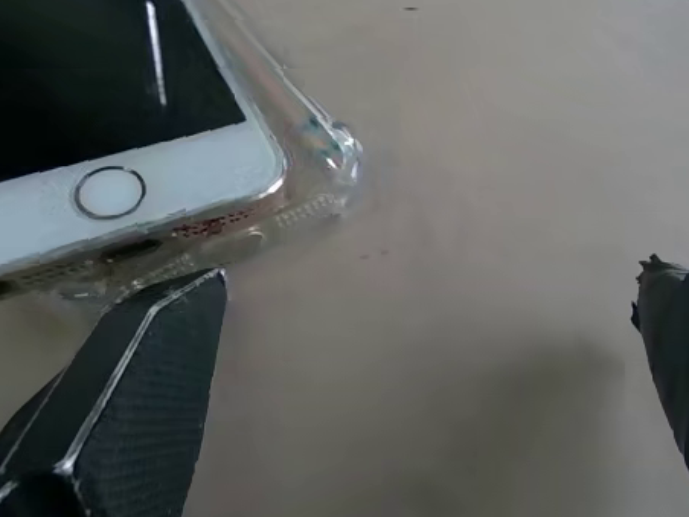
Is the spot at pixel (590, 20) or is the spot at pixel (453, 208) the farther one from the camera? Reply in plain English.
The spot at pixel (590, 20) is deeper.
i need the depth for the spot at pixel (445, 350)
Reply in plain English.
Around 11cm.
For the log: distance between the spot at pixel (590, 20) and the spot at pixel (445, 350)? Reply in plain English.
12cm
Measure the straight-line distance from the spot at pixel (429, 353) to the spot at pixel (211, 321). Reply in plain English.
Roughly 4cm in a straight line.
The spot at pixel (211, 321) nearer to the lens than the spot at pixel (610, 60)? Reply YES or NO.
YES
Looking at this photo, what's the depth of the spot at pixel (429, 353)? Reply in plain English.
I'd estimate 11cm.
